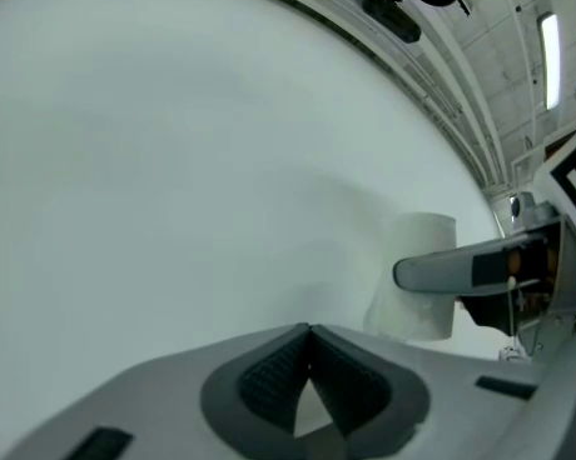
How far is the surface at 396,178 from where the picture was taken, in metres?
0.326 m
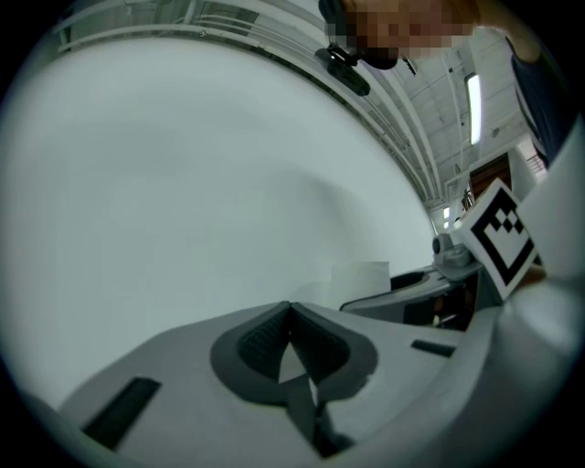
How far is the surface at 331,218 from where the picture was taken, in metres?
0.230 m
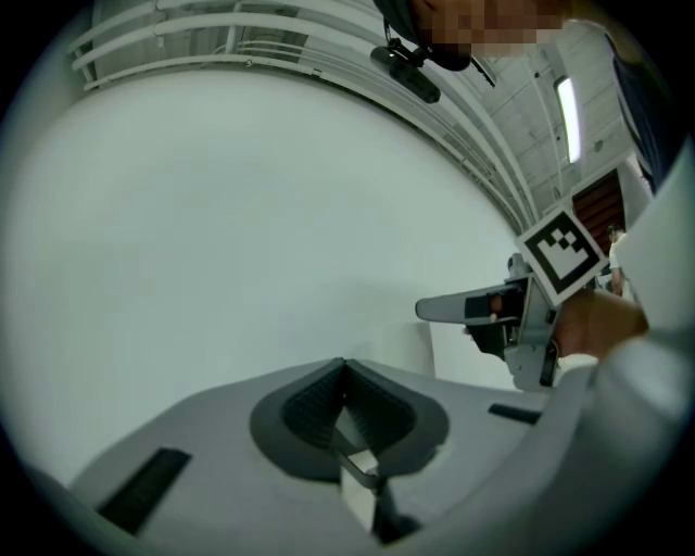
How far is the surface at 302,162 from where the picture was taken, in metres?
0.286 m
